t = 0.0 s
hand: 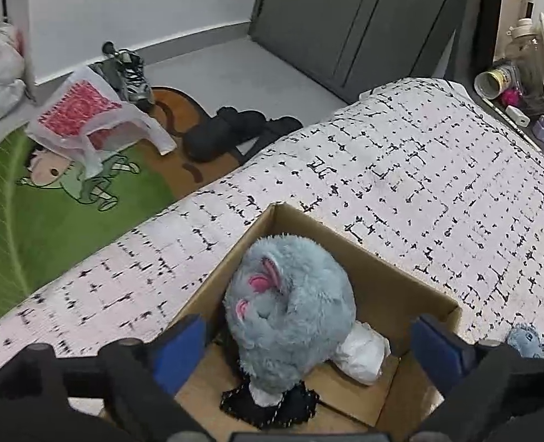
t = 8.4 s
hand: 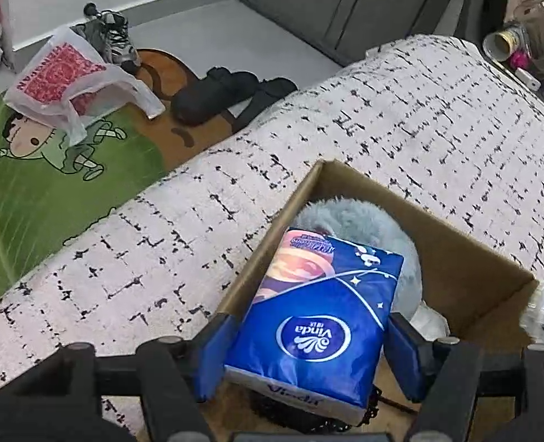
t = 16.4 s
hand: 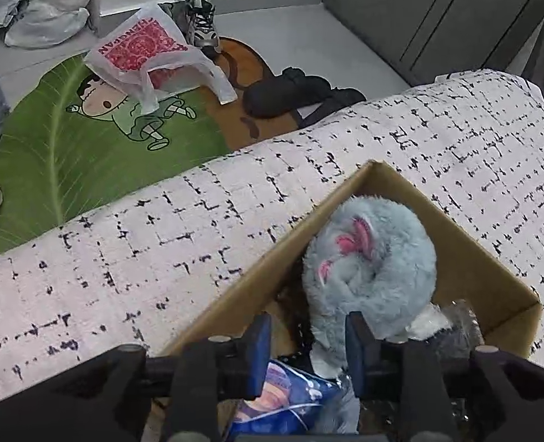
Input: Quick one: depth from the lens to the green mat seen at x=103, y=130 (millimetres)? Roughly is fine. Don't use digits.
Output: Nine hundred ten millimetres
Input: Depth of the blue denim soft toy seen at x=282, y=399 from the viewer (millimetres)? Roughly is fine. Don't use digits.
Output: Two hundred twenty-four millimetres
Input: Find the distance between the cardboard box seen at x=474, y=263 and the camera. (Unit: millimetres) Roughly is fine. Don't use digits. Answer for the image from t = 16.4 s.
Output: Two hundred fifty millimetres
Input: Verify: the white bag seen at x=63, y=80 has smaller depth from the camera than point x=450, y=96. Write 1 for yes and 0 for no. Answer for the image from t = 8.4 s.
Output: 0
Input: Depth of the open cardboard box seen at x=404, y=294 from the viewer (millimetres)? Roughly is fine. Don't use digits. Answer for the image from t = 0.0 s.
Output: Two hundred eighty-one millimetres
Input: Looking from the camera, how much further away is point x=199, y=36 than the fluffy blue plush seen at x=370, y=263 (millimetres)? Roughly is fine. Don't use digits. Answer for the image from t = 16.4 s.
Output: Eight hundred forty-six millimetres
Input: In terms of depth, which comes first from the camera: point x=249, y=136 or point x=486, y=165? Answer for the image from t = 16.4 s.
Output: Point x=486, y=165
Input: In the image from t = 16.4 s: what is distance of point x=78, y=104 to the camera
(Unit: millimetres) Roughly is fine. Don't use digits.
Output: Nine hundred thirty-four millimetres
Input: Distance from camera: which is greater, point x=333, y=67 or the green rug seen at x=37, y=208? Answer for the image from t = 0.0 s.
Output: Point x=333, y=67
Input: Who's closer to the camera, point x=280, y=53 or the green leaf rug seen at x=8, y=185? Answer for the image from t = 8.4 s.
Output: The green leaf rug seen at x=8, y=185
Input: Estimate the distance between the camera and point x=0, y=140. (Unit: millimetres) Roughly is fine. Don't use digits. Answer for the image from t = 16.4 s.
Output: Eight hundred seventeen millimetres
